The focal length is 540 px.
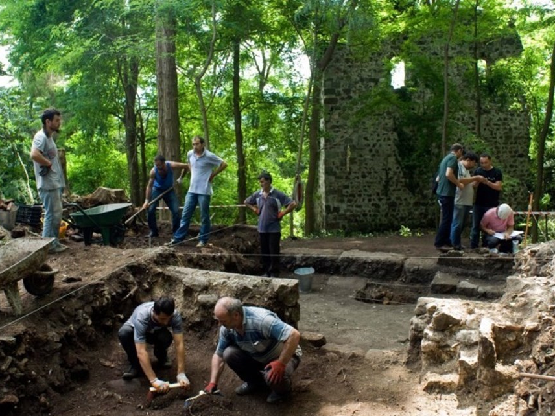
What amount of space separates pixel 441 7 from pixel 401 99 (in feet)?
13.9

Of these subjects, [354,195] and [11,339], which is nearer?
[11,339]

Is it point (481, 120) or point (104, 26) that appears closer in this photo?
point (104, 26)

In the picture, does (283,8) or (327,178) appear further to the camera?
(327,178)

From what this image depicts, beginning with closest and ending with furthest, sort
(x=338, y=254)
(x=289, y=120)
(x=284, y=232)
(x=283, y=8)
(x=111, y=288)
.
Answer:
(x=111, y=288), (x=338, y=254), (x=283, y=8), (x=289, y=120), (x=284, y=232)

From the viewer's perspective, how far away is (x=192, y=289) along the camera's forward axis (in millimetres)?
6108

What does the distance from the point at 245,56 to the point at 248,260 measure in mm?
8759

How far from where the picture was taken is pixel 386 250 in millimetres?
10794

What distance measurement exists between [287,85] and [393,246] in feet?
29.6

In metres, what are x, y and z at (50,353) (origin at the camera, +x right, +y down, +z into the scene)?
(-2.06, 1.32, 4.88)

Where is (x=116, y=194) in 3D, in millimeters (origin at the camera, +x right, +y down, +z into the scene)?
(-2962, -256, 9914)

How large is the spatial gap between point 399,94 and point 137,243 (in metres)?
10.9

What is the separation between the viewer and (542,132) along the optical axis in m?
13.0

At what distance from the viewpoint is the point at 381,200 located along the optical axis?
1746cm

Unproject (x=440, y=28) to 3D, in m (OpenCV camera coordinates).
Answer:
(3.94, -4.35, 13.19)

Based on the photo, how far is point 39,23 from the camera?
1560 centimetres

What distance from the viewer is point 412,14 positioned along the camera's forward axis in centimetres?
1425

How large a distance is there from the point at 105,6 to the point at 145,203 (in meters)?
6.65

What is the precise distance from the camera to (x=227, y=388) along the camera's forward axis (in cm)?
502

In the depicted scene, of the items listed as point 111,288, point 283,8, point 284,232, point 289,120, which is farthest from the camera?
point 284,232

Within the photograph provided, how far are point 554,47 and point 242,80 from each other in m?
10.7

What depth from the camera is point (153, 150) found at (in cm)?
2136

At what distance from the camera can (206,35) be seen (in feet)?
41.1
